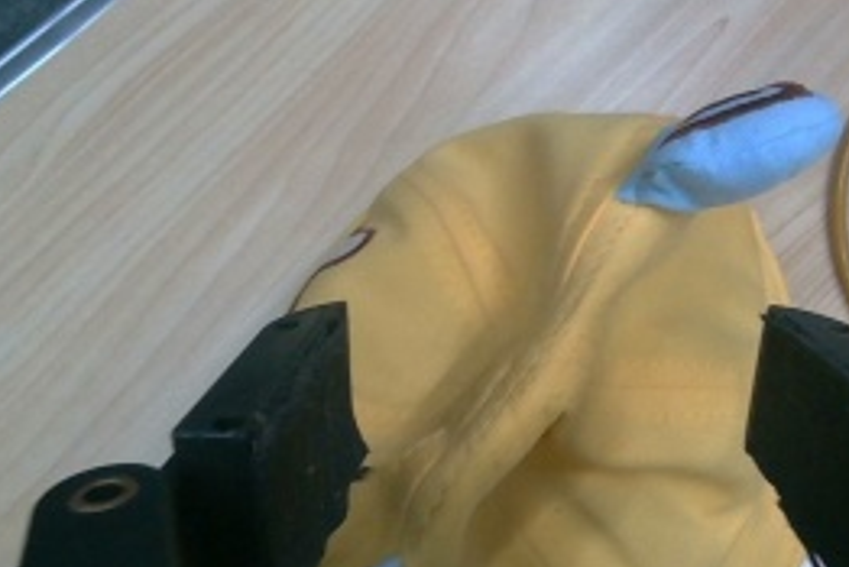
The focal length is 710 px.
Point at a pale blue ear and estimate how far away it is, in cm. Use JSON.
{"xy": [763, 131], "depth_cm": 11.8}
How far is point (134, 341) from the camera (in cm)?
25.9
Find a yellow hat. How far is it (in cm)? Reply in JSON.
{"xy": [562, 497], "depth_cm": 15.2}
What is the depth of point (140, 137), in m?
0.277
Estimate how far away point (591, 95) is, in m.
0.269
